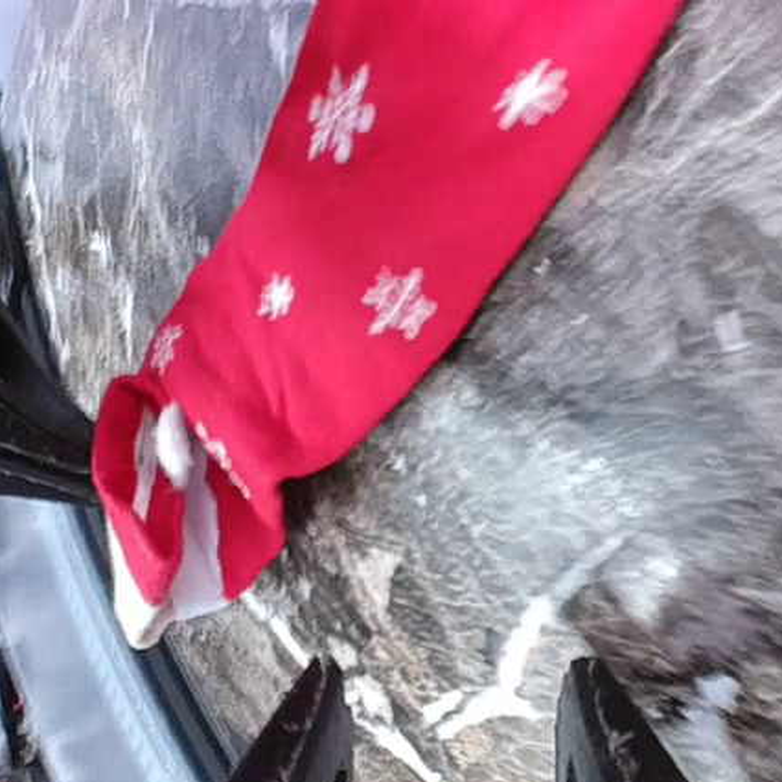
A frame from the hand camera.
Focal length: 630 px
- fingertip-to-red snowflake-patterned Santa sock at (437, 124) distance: 95 mm
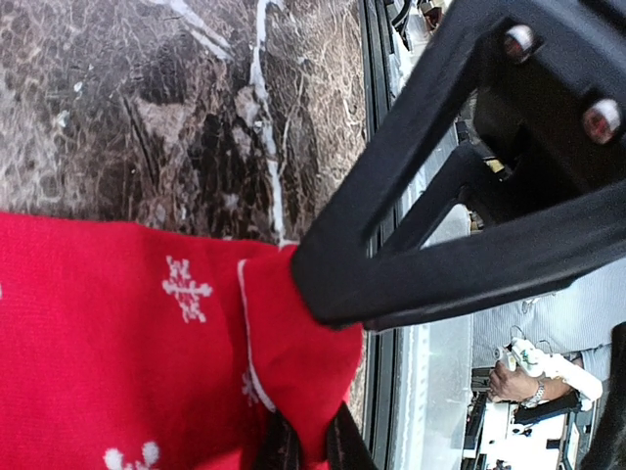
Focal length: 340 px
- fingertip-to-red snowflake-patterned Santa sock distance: 56 mm
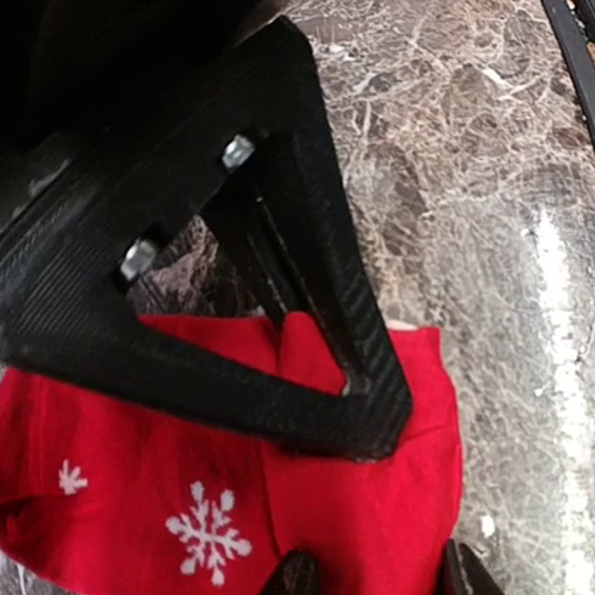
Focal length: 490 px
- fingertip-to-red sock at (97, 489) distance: 74 mm
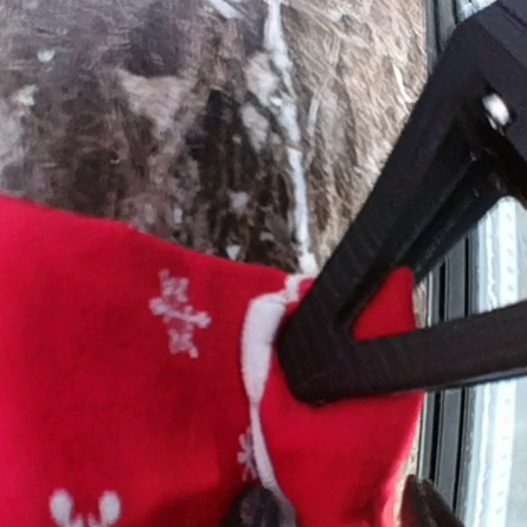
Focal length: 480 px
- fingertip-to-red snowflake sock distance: 54 mm
